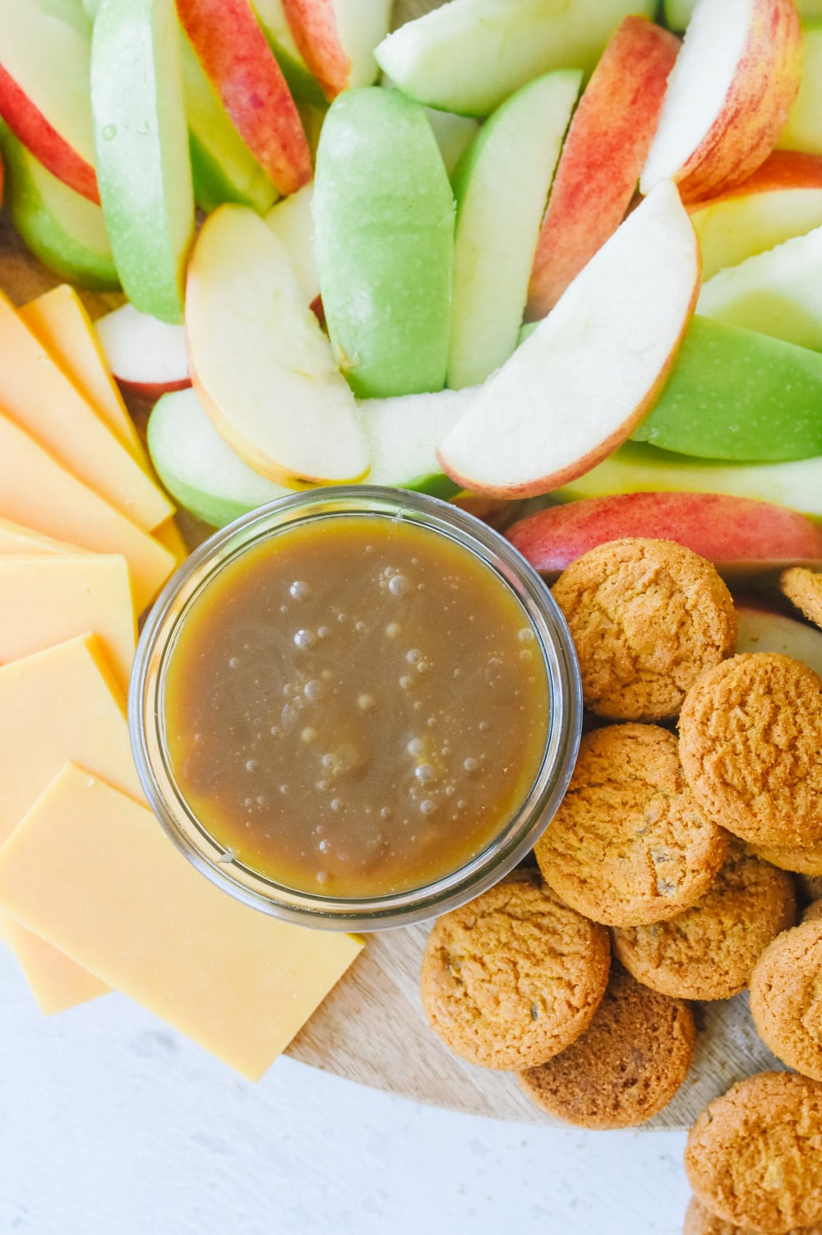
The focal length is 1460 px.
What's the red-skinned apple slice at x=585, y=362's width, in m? Just about 0.028 m.
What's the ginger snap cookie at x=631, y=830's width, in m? Just about 0.039 m.
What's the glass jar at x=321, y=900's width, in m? Just about 0.089 m.
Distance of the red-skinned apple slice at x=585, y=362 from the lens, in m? Close to 0.303 m.
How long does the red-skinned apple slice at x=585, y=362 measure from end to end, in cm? I'd guess 7.0 cm.
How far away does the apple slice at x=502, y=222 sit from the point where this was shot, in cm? 31.3 cm, roughly.
